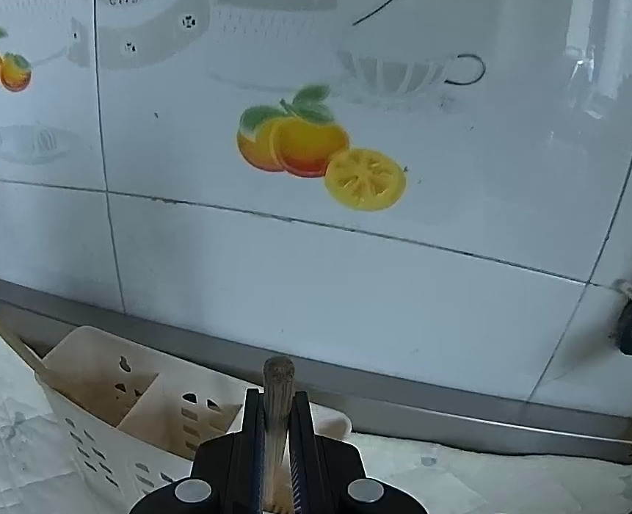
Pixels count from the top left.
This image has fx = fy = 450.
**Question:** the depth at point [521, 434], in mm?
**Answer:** 301 millimeters

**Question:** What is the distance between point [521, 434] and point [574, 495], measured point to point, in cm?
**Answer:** 9.0 centimeters

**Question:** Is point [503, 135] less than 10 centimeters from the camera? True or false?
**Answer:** False

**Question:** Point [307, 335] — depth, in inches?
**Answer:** 12.7 inches

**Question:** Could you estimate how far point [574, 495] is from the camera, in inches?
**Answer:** 11.7 inches

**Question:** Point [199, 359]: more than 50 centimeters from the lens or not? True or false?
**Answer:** False

